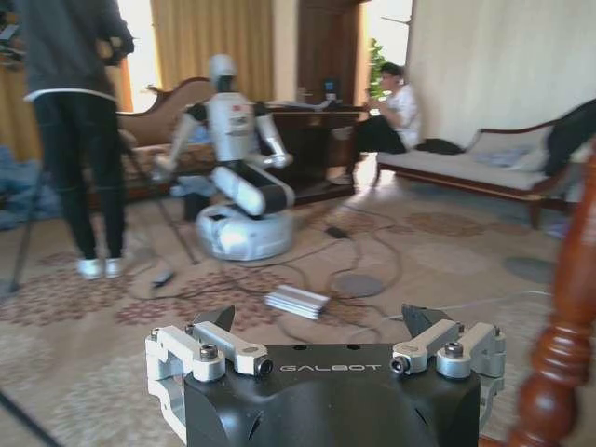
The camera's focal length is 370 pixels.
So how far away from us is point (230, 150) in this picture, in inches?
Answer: 84.8
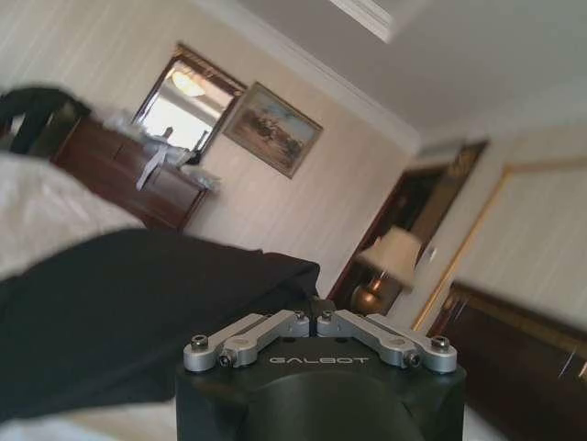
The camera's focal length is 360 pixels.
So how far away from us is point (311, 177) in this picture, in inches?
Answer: 143.6
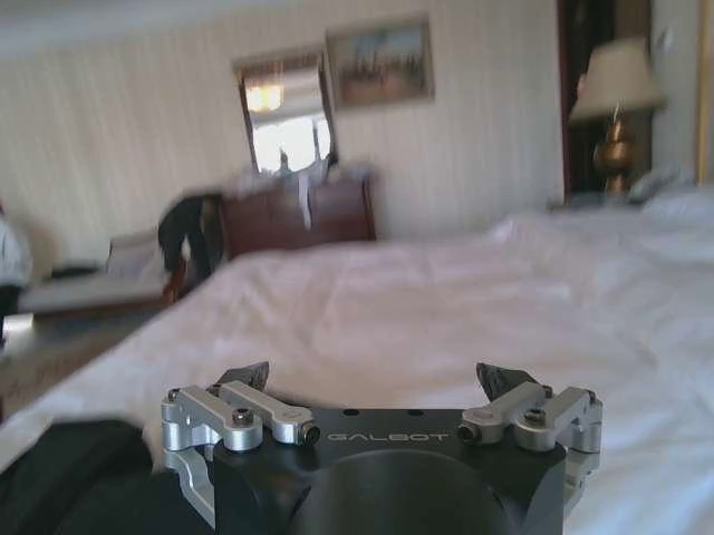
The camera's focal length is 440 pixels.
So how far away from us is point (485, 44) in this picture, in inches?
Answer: 132.3
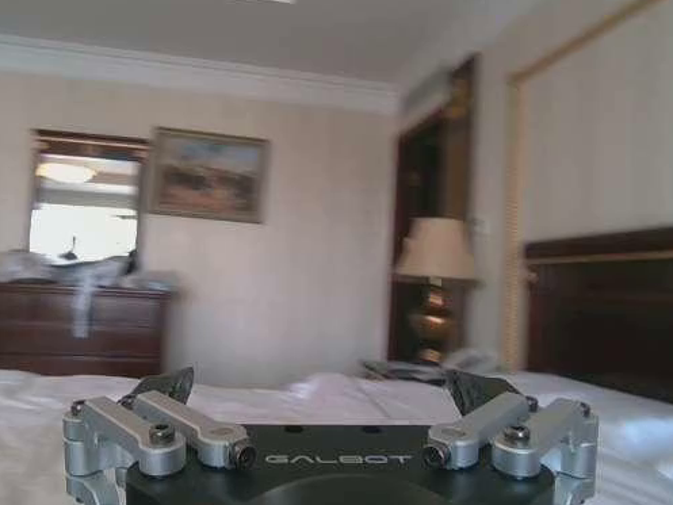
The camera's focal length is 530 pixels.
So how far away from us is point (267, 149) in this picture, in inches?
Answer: 150.7
